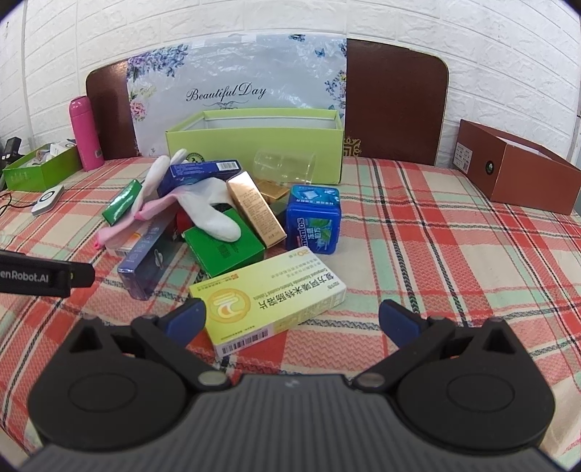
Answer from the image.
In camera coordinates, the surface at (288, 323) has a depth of 20 cm.
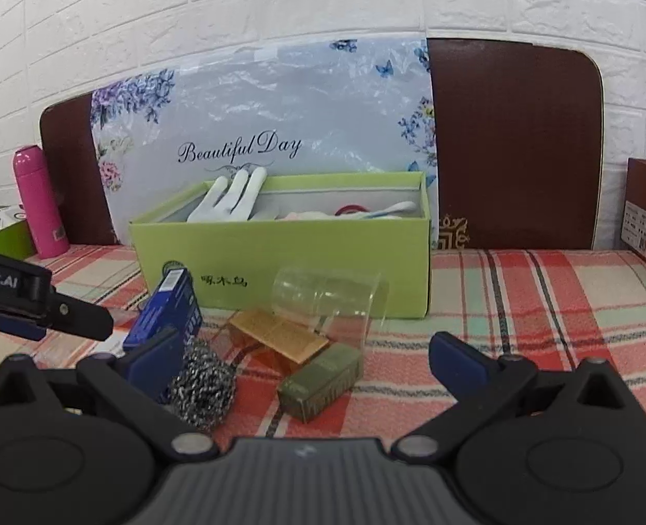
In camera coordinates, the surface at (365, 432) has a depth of 22 cm.
